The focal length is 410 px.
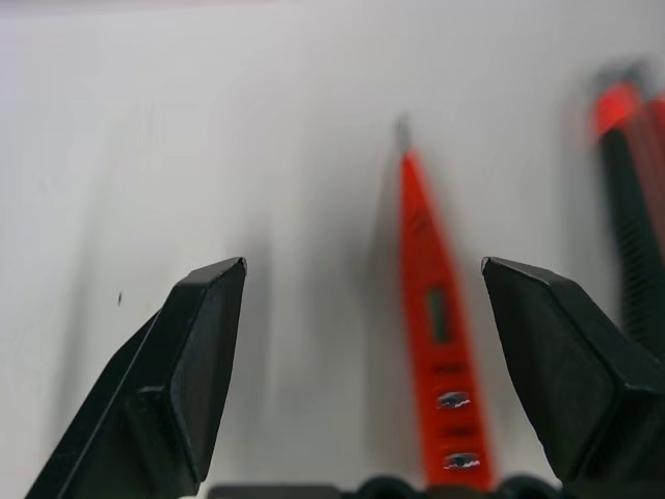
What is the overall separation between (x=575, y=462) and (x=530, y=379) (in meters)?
0.017

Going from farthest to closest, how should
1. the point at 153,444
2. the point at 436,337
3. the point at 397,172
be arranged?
1. the point at 397,172
2. the point at 436,337
3. the point at 153,444

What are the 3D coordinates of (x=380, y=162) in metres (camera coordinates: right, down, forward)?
(0.015, -0.027, 0.126)

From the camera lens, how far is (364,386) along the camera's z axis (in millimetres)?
106

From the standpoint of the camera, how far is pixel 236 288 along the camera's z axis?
97 millimetres

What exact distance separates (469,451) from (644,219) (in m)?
0.082

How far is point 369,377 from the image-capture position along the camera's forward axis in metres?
0.107

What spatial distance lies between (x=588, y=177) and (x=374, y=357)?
83mm

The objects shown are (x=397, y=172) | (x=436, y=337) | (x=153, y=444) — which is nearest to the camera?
(x=153, y=444)

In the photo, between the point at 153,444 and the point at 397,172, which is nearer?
the point at 153,444

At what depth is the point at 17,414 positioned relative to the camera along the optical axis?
0.337 ft

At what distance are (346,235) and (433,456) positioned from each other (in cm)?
6.1

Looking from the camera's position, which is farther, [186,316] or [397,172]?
[397,172]

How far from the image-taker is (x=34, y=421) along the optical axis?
4.04 inches

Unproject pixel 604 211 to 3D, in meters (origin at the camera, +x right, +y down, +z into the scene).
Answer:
(0.079, -0.011, 0.119)

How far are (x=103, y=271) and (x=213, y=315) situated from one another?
0.057 metres

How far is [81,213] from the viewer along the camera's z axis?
0.402 feet

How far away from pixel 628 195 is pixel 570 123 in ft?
0.092

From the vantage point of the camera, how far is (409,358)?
10.6 centimetres

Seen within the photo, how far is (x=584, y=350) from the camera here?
6.5 centimetres

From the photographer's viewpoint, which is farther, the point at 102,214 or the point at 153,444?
the point at 102,214

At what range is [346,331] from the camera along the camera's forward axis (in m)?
0.111

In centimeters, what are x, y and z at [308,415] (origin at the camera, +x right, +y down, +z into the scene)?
(-0.6, 4.2, 10.3)
